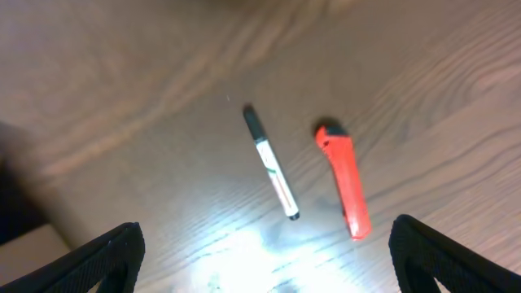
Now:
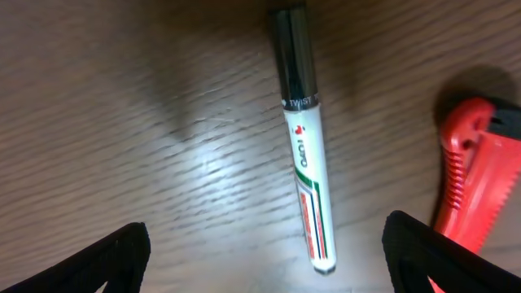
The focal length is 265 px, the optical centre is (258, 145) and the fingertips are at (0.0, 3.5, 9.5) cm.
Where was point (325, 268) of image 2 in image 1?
[293, 214]
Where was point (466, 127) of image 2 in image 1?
[321, 136]
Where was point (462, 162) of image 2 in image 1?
[328, 151]
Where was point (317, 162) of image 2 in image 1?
[272, 160]
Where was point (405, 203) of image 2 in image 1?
[322, 177]
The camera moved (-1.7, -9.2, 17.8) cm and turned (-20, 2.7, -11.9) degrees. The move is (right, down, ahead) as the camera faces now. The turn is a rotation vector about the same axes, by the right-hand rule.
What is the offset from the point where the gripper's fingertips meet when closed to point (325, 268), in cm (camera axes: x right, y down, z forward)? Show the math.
Match in image 1: (293, 214)
Lens distortion: small
Corrected for the turn = (293, 214) rotated by (20, -2.7, 11.9) degrees = (274, 125)
Parallax in y = 125 - 268 = -143 px
Pixels from centre = 125 - 145 = -20 px
Depth = (focal length × move down - pixels from centre × move ahead) / parallax = (265 × (-9.2) - (-20) × 17.8) / (-143) = (-2438 - (-356)) / (-143) = -2082 / (-143) = 14.6 cm
Right of the camera = (x - centre x) × depth / focal length = (325 - 258) × 14.6 / 265 = 3.7 cm
Down from the camera = (y - centre y) × depth / focal length = (268 - 145) × 14.6 / 265 = 6.8 cm
Offset = (right, down, depth) - fingertips = (3.7, 6.8, 14.6) - (0.0, 3.5, 9.5) = (3.7, 3.3, 5.1) cm
Between the fingers? no
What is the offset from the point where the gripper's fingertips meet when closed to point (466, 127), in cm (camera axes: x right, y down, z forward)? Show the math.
Match in image 1: (321, 136)
Lens distortion: small
Corrected for the turn = (321, 136) rotated by (20, -2.7, 11.9) degrees = (322, 53)
Parallax in x = 322 - 466 = -144 px
Pixels from centre = 322 - 258 = 64 px
Depth = (focal length × move right - pixels from centre × move ahead) / parallax = (265 × (-1.7) - 64 × 17.8) / (-144) = (-450.5 - 1139.2) / (-144) = -1589.7 / (-144) = 11.0 cm
Right of the camera ≈ 8.8 cm
Down from the camera ≈ -0.8 cm
Offset = (right, down, depth) - fingertips = (8.8, -0.8, 11.0) - (0.0, 3.5, 9.5) = (8.8, -4.3, 1.5) cm
Between the fingers? no
